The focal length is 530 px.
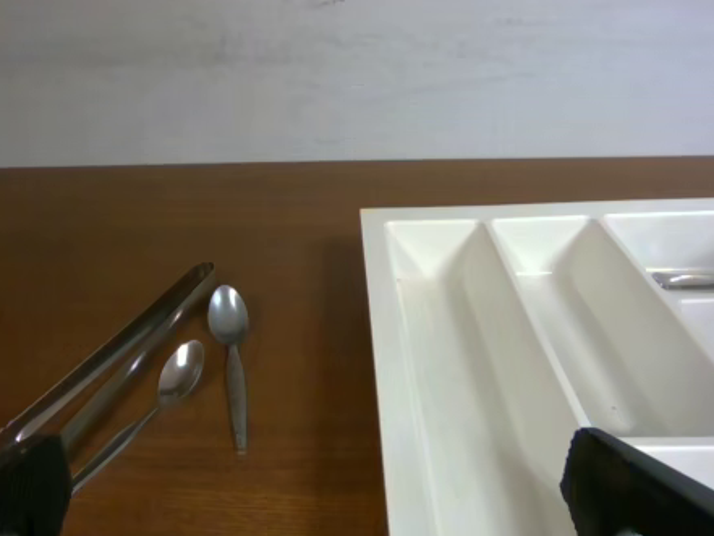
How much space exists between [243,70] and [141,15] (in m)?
0.118

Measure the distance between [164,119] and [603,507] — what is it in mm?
609

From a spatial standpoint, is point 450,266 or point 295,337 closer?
point 295,337

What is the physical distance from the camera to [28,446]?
8.1 cm

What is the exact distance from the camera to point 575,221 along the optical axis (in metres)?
0.402

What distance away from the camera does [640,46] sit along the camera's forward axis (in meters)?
0.549

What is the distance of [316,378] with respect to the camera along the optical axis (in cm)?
33.6

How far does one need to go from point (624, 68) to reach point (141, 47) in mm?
509

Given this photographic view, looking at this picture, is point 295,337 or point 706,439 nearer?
point 706,439

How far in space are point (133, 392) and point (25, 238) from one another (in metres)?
0.265

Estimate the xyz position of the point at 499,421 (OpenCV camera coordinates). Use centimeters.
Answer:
(8.2, 8.9, 31.0)

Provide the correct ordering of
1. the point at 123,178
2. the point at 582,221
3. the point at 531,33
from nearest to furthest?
the point at 582,221 → the point at 531,33 → the point at 123,178

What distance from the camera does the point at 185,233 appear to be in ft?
1.607

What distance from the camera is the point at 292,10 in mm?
533

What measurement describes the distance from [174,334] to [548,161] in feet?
1.483

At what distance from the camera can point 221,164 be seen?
62.3 cm

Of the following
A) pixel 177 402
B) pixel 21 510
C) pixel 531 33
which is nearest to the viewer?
pixel 21 510

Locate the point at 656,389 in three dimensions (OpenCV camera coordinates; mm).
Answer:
(173, 71, 315)

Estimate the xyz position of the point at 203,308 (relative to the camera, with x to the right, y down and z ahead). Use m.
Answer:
(-0.118, 0.031, 0.393)

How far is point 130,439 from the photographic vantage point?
294 millimetres

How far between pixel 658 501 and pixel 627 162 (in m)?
0.602

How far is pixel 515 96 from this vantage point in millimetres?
576

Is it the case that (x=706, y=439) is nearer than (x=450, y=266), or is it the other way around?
(x=706, y=439)
